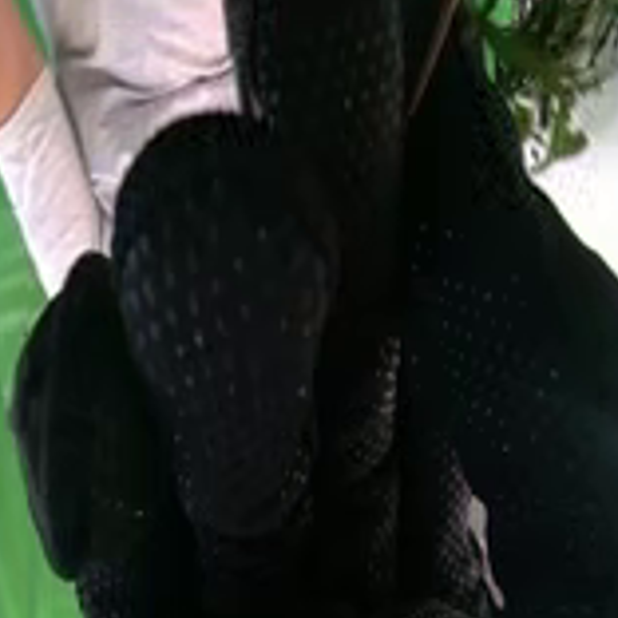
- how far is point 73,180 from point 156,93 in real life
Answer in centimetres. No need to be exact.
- 14 cm or so.
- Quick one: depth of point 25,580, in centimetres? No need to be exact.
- Depth: 131 cm.
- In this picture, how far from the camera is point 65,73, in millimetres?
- Roughly 642 mm from the viewpoint.
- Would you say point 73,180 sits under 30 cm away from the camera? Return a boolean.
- false
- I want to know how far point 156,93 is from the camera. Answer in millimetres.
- Roughly 663 mm from the viewpoint.
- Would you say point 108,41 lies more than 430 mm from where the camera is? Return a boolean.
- true
